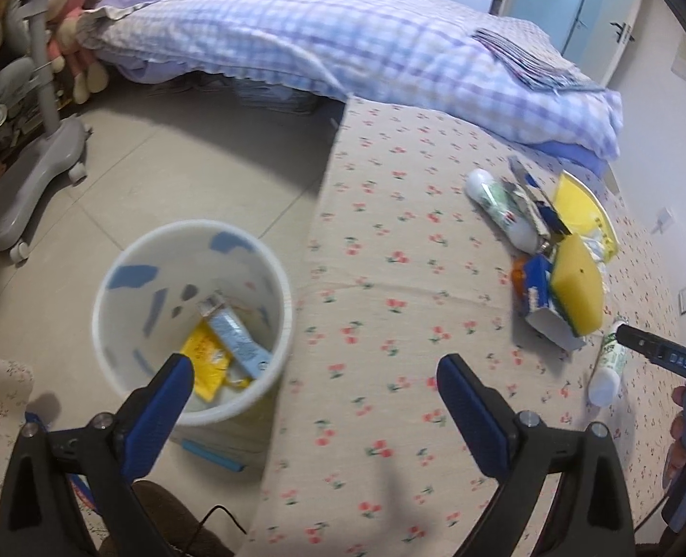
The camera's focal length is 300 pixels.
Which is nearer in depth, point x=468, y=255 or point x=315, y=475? Point x=315, y=475 is nearer the lens.
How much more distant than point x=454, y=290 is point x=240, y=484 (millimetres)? I'd say 149mm.
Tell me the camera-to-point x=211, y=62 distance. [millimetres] The depth is 530mm.
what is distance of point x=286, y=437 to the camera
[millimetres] The camera is 184mm from point x=286, y=437.
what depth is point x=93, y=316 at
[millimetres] About 189mm.
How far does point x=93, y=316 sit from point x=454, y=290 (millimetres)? Looks like 316mm.
